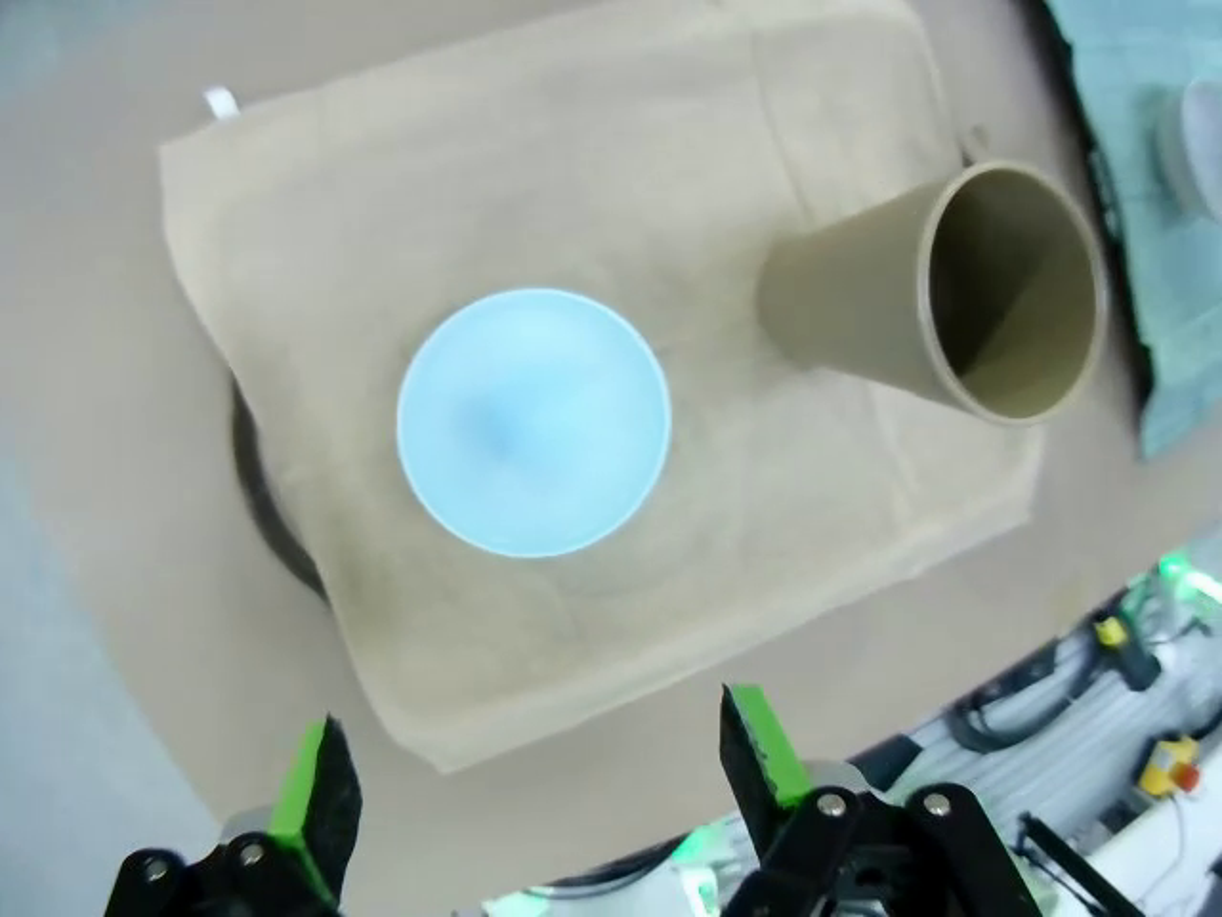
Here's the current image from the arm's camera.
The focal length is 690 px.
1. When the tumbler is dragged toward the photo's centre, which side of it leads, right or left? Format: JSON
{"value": "left"}
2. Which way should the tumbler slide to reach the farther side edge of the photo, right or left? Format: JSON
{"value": "left"}
